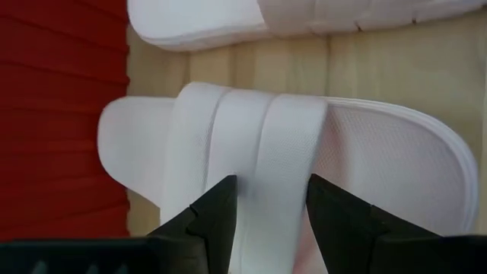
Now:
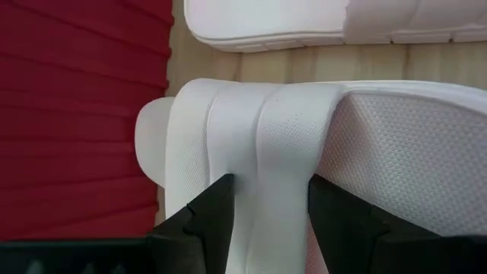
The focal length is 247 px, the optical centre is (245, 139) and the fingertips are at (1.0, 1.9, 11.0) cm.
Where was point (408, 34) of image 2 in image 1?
[322, 24]
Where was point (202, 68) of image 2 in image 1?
[156, 67]
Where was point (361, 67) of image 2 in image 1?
[292, 61]
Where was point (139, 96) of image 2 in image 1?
[102, 93]
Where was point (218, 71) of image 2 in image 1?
[171, 70]
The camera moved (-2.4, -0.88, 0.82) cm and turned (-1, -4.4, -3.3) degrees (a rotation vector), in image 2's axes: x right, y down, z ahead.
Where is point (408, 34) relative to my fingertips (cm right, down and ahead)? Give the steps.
In image 1: (322, 24)
Lens distortion: small
Without the rotation = (322, 24) rotated by (1, 4.4, 3.3) degrees = (351, 21)
Parallax in x = 351 − 408 = -57 px
Pixels from centre = 351 − 245 = 106 px
Depth = (focal length × move right − pixels from centre × move ahead) / parallax = (247 × (-2.4) − 106 × 0.82) / (-57) = (-592.8 − 86.92) / (-57) = -679.72 / (-57) = 11.9 cm
Right of the camera = (x − centre x) × depth / focal length = (408 − 245) × 11.9 / 247 = 7.9 cm
Down from the camera = (y − centre y) × depth / focal length = (34 − 139) × 11.9 / 247 = -5.1 cm
Offset = (right, down, depth) − fingertips = (7.9, -5.1, 11.9) − (1.0, 1.9, 11.0) = (6.9, -7.0, 0.9) cm
Would closing now pinch that exact spot? no
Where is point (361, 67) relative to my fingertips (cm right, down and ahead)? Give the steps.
In image 1: (292, 61)
Lens distortion: small
Without the rotation = (292, 61) rotated by (1, 4.4, 3.3) degrees = (317, 58)
Parallax in x = 317 − 361 = -44 px
Pixels from centre = 317 − 245 = 72 px
Depth = (focal length × move right − pixels from centre × move ahead) / parallax = (247 × (-2.4) − 72 × 0.82) / (-44) = (-592.8 − 59.04) / (-44) = -651.84 / (-44) = 14.8 cm
Right of the camera = (x − centre x) × depth / focal length = (361 − 245) × 14.8 / 247 = 7.0 cm
Down from the camera = (y − centre y) × depth / focal length = (67 − 139) × 14.8 / 247 = -4.3 cm
Offset = (right, down, depth) − fingertips = (7.0, -4.3, 14.8) − (1.0, 1.9, 11.0) = (6.0, -6.2, 3.8) cm
Would closing now pinch that exact spot? no
